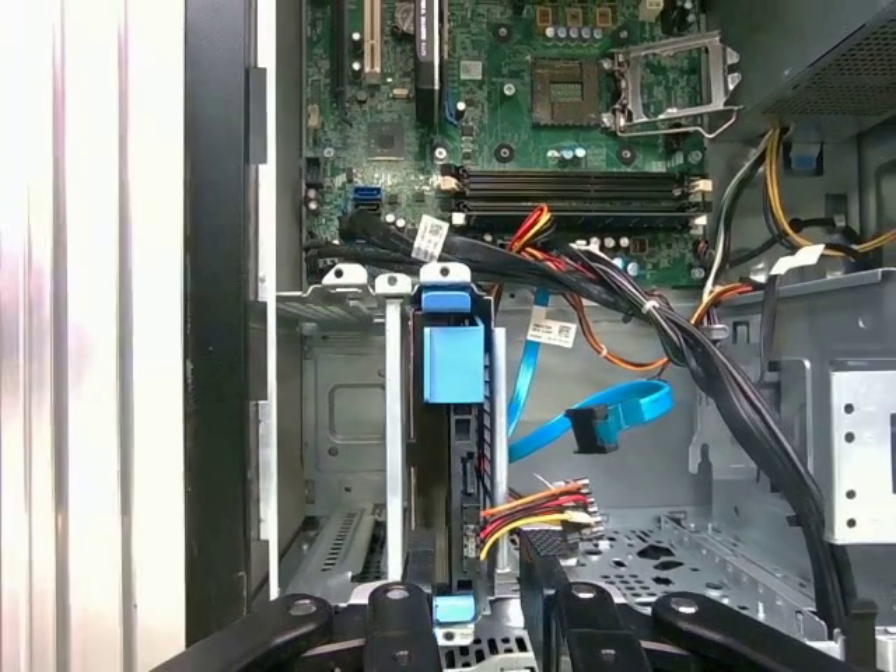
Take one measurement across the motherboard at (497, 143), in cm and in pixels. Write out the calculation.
Physical span ≈ 24.4 cm
Opposite edges: (304, 143), (704, 143)
Span in pixels = 704 − 304 = 400 px
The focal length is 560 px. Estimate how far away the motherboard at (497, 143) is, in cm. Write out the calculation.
Distance = focal length × physical span / span in pixels = 560 × 24.4 / 400 = 34.2 cm
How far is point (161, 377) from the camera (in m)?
0.342
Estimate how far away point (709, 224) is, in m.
0.347
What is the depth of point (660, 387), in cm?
20.7
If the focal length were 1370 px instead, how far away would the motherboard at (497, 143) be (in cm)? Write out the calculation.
Distance = focal length × physical span / span in pixels = 1370 × 24.4 / 400 = 83.6 cm
